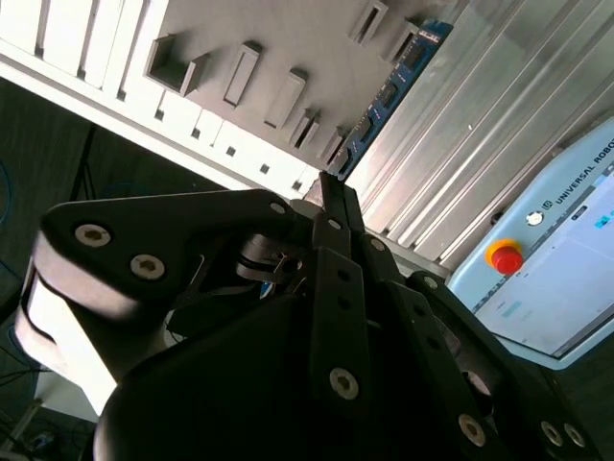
- Need the farther of pixel (210, 194) and pixel (103, 157) from the camera.
- pixel (103, 157)
- What is the Euclidean distance between pixel (428, 326) and pixel (196, 274)? No need to be exact. Spell it out.
- sixty millimetres
- Is pixel (44, 135) nearer to the camera than pixel (428, 326), or the other way round?
- pixel (428, 326)
- Does pixel (426, 251) appear closer to the camera than pixel (59, 256) in this picture?
- nope
- What is the depth value of pixel (196, 274)? No need to be exact. Spell it out.
- ninety-nine millimetres
- distance pixel (44, 135) and pixel (103, 157)
No need to be exact. Spell it out.
- two hundred four millimetres
